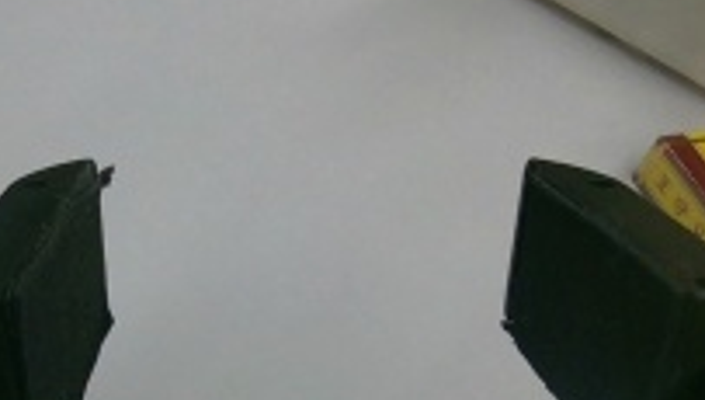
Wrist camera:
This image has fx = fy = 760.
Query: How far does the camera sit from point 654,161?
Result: about 30.4 centimetres
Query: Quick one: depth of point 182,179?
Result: about 27.4 centimetres
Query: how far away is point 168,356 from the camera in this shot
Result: about 22.6 centimetres
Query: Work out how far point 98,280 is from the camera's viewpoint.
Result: about 9.9 centimetres
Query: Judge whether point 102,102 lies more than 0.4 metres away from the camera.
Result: no
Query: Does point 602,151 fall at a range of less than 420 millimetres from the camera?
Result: yes
